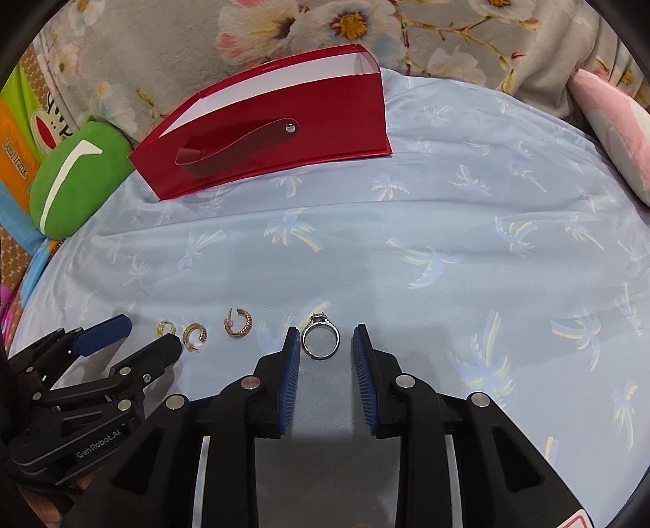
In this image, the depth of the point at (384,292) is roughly 14.2 cm.
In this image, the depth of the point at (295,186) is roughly 23.8 cm.
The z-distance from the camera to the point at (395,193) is 20.5 cm.
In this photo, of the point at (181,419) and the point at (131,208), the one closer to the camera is the point at (181,419).
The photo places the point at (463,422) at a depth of 6.0 cm.
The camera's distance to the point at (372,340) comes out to 12.6 cm.
